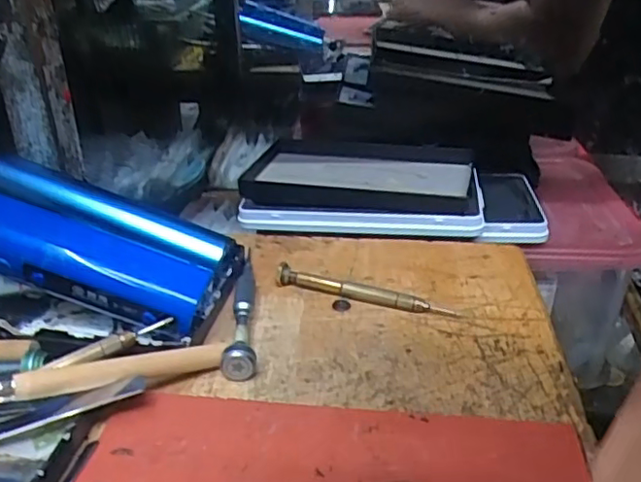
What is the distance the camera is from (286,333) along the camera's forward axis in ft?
1.103

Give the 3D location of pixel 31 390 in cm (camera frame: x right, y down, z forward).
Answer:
(-11.9, 6.1, 25.3)

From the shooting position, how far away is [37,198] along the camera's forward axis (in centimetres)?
36.3

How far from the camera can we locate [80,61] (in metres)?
0.839

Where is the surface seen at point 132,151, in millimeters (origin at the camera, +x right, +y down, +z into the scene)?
(-242, -116, 793)

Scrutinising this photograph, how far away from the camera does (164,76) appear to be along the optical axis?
2.666 ft

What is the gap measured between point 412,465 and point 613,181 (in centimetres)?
57.1

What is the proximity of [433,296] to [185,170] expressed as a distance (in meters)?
0.464

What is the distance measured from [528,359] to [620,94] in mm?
365

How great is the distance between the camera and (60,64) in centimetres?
37.1

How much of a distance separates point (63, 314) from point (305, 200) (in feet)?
0.623

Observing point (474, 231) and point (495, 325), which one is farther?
point (474, 231)

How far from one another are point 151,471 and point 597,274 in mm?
371

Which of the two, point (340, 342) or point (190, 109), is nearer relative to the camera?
point (340, 342)

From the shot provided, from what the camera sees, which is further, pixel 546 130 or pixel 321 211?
pixel 546 130

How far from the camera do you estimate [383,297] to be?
0.355 m

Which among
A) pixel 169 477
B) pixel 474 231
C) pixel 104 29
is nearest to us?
pixel 169 477

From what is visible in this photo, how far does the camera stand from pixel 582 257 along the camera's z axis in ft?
1.490

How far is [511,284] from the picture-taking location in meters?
0.373

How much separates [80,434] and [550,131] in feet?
1.352

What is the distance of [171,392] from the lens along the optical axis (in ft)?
0.975

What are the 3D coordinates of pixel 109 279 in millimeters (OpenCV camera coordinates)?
(-105, 19, 306)

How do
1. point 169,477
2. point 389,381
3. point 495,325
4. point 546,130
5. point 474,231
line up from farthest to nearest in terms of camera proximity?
point 546,130, point 474,231, point 495,325, point 389,381, point 169,477
